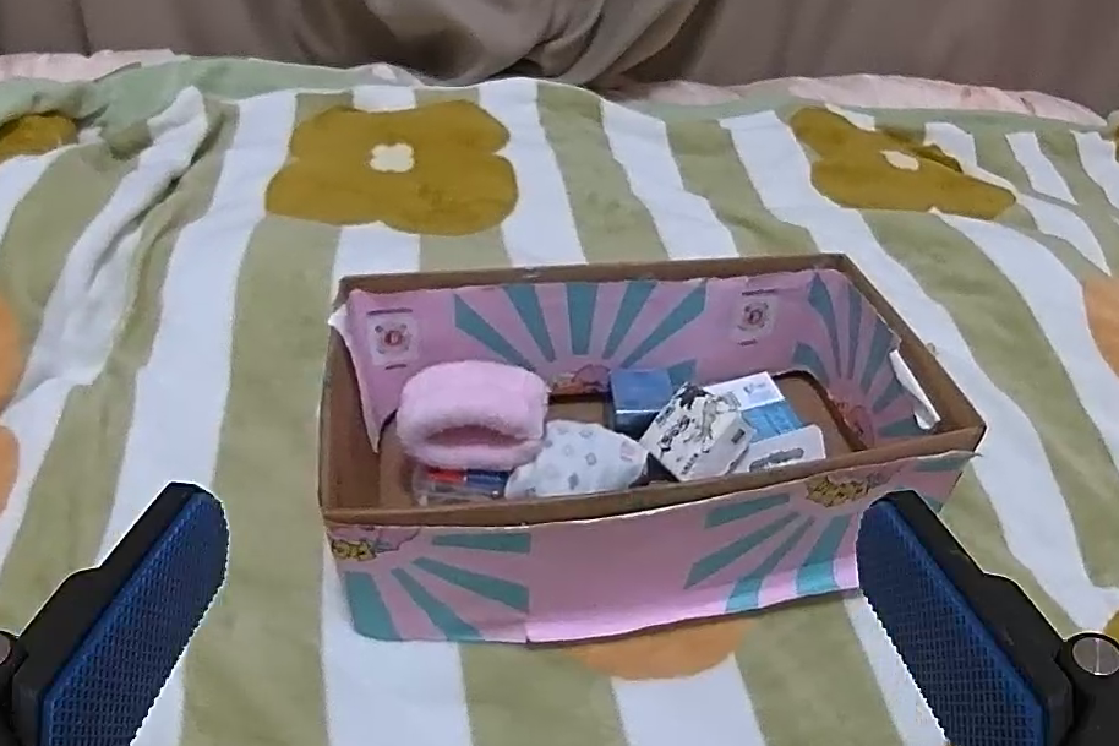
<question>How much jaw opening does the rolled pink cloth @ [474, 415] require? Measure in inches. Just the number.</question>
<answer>3.2</answer>
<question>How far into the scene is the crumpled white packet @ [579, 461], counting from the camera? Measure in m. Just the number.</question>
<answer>0.413</answer>
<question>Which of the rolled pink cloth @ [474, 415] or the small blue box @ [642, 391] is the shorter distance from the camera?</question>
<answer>rolled pink cloth</answer>
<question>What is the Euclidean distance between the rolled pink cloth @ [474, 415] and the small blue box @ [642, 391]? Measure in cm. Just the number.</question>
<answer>12.2</answer>
